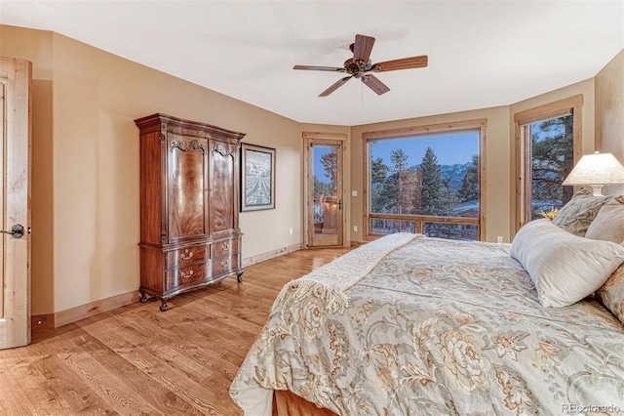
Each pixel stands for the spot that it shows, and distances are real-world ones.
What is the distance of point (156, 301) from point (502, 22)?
13.9 ft

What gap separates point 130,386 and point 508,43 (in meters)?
4.08

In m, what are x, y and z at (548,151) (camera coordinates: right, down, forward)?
(3.44, -0.82, 4.08)

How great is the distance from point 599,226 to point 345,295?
1.40 metres

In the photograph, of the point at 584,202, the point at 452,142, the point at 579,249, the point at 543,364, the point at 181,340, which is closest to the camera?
the point at 543,364

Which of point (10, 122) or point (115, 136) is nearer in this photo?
point (10, 122)

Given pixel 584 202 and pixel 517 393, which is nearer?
pixel 517 393

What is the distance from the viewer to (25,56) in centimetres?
244

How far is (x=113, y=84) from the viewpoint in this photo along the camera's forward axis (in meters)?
2.88

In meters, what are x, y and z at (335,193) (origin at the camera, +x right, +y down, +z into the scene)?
(0.51, -0.30, 5.98)

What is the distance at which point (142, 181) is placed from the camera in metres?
3.07

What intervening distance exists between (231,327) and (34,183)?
214cm

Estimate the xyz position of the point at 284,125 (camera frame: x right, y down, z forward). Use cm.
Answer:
(-52, -155, 529)

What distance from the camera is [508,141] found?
4590 millimetres

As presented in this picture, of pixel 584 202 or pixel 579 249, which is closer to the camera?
pixel 579 249

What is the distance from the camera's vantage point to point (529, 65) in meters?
3.13

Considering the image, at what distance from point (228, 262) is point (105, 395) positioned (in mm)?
1955

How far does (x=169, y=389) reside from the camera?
1707mm

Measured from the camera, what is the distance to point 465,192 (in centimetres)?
507

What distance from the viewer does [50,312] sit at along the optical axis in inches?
98.0

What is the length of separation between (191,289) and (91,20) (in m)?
2.62

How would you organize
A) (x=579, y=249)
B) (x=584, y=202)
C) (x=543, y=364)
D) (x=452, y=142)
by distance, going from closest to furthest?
(x=543, y=364) < (x=579, y=249) < (x=584, y=202) < (x=452, y=142)

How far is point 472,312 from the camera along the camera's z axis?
3.60 ft
